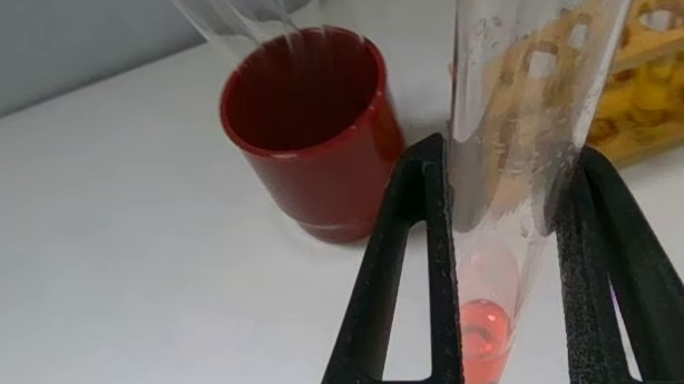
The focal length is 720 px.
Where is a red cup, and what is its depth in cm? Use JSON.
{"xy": [308, 112], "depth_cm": 38.2}
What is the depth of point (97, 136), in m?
0.475
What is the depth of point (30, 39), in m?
0.468
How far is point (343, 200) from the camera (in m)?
0.355
